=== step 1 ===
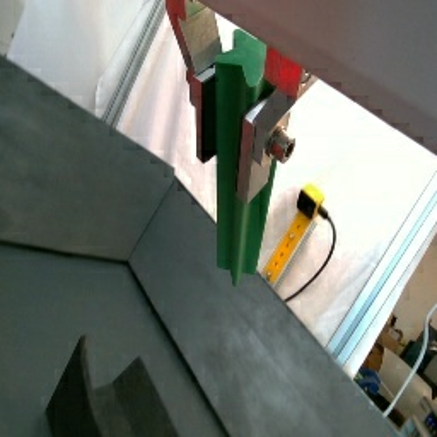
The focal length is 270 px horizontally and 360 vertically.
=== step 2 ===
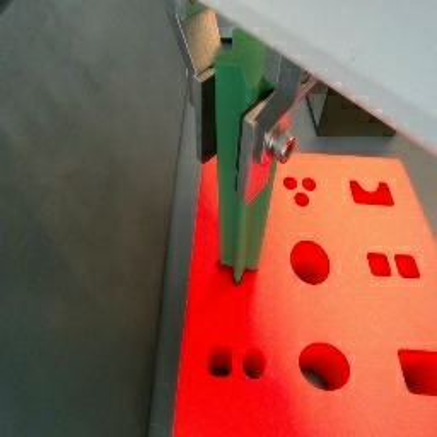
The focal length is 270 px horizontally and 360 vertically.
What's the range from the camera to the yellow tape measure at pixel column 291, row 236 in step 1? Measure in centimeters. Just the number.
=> 59.2
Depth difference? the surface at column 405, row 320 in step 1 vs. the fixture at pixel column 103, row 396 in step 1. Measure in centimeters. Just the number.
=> 334.9
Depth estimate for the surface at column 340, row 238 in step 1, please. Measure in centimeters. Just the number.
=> 58.0
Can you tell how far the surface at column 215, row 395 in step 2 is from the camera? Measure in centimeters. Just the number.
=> 18.9
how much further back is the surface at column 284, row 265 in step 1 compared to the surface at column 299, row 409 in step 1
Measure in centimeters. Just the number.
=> 17.2
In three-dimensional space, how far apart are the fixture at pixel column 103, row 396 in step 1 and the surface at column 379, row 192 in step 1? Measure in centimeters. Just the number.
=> 57.8
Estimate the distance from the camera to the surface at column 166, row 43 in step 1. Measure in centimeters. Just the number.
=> 96.6
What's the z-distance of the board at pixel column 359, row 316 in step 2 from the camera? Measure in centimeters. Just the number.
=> 21.6
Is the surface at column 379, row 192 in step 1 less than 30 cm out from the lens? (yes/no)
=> No
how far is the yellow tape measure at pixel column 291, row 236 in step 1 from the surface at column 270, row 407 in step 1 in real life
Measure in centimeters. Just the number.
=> 27.3
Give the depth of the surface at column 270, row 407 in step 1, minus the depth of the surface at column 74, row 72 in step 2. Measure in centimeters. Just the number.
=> 14.2
